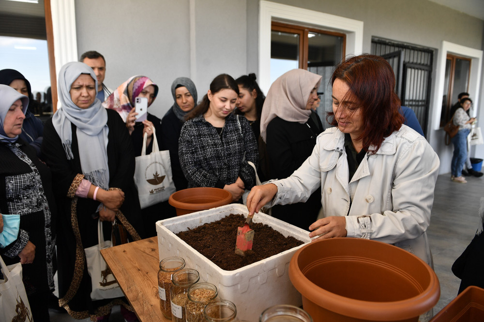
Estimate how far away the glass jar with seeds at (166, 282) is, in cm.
93.1
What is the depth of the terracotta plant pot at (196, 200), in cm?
154.2
